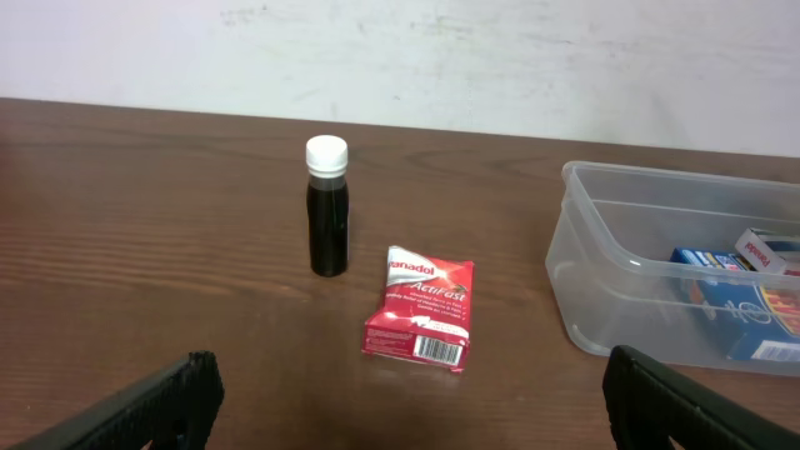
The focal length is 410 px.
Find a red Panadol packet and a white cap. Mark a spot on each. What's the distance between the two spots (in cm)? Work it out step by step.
Red Panadol packet: at (418, 329), depth ≈ 26.6 cm
White cap: at (326, 148), depth ≈ 28.4 cm
Gap in the image plane ≈ 13.7 cm
Depth gap = 28.4 - 26.6 = 1.8 cm
Straight-line distance = sqrt(gap in the image plane^2 + depth gap^2) = sqrt(13.7^2 + 1.8^2) = 13.8 cm
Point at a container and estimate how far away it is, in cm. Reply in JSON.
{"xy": [640, 211], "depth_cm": 33.6}
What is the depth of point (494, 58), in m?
0.550
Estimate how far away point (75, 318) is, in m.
0.285
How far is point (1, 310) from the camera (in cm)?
28.4
